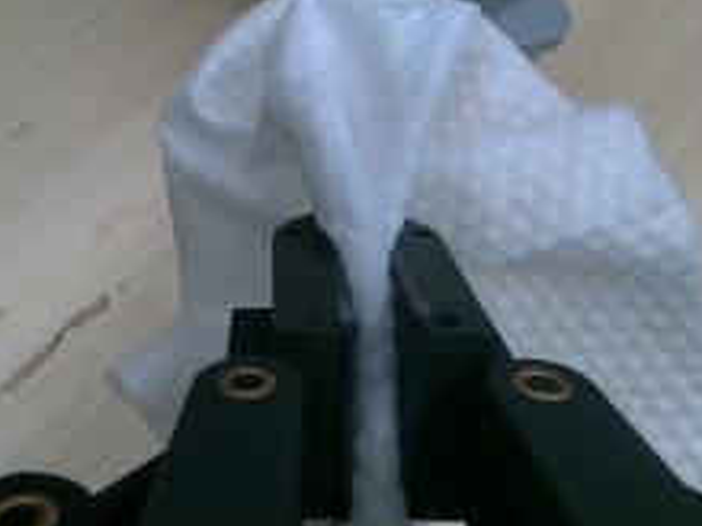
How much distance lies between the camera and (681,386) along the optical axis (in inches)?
4.57

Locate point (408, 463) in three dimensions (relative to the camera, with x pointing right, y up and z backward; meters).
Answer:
(0.007, -0.024, -0.085)

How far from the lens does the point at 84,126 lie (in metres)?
0.276

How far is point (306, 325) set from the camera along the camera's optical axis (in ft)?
0.266

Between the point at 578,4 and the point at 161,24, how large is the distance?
0.198 meters

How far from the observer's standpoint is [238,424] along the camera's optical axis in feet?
0.213

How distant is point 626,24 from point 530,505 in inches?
12.88

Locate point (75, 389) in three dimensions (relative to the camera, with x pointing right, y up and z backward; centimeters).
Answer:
(-9.6, -4.4, -23.7)

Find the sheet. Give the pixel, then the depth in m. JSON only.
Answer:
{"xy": [476, 210], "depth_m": 0.119}

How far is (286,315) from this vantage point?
0.270 ft

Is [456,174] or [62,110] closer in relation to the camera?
[456,174]

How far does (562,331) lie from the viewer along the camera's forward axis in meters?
0.118

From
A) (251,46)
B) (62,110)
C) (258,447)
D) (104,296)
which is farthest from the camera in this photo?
(62,110)

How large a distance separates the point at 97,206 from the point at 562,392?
22.7 centimetres

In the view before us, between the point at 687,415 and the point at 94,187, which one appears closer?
the point at 687,415

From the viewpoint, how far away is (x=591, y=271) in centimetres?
11.5

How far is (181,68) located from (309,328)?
9.54 inches

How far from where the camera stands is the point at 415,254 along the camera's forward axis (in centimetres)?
9.6
